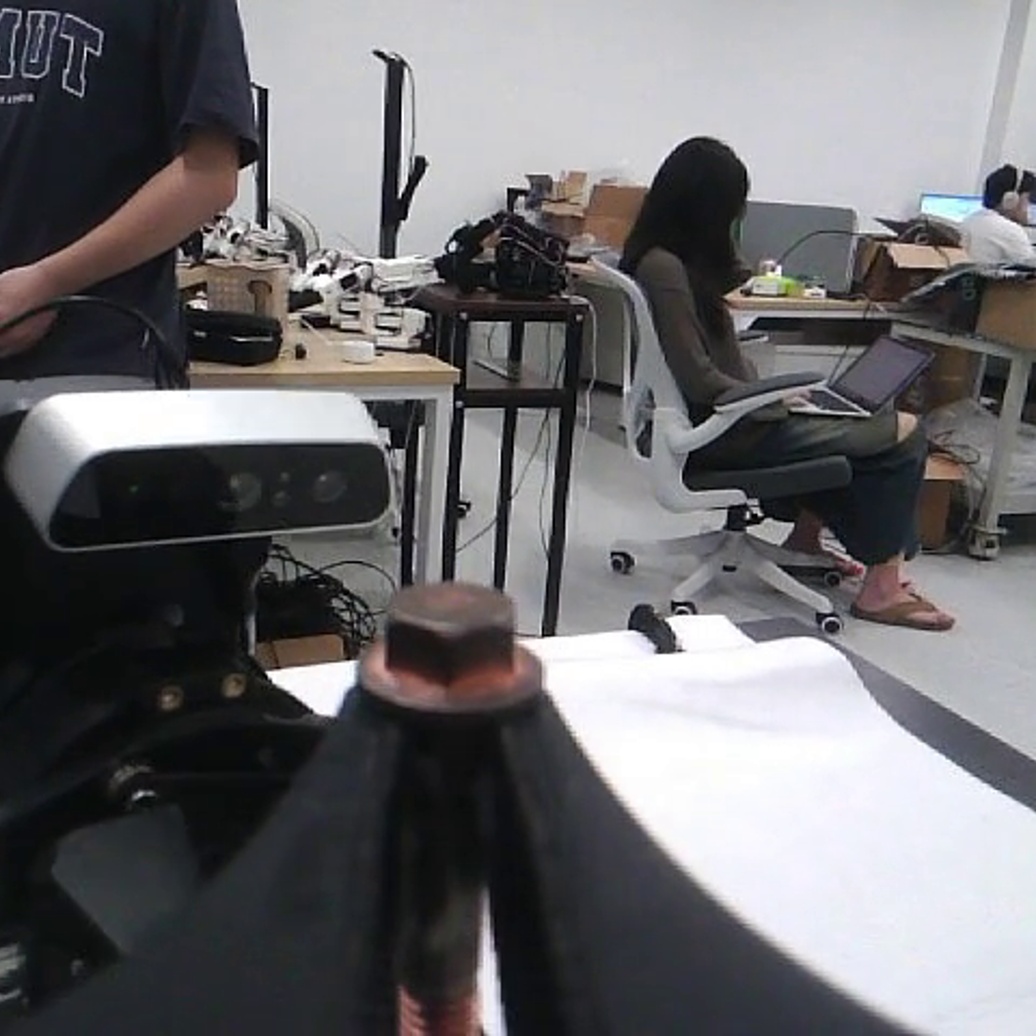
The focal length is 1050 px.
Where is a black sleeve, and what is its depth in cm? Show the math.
Position in the image: (206, 76)
Edge pixels: (166, 87), (249, 78)
Apparent size = √((249 − 166)² + (87 − 78)²) = 83 px
Physical size ≈ 9.8 cm
Distance from the camera = focal length × physical size / apparent size = 1050 × 9.8 / 83 = 124.0 cm
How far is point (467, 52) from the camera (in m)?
4.291
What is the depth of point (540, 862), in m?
0.082
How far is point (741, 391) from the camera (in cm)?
258.2
